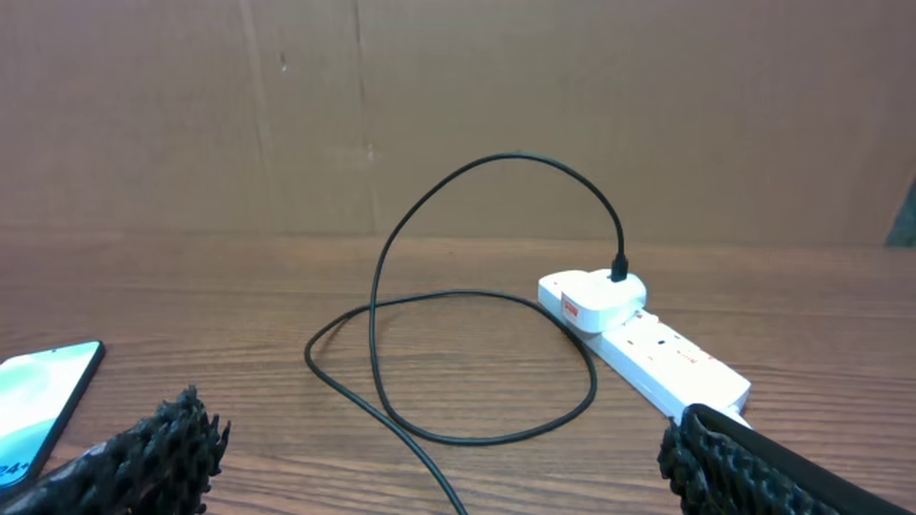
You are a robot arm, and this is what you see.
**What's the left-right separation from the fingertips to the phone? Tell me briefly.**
Should be 33.7 cm left.

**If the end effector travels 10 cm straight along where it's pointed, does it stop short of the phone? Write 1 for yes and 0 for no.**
1

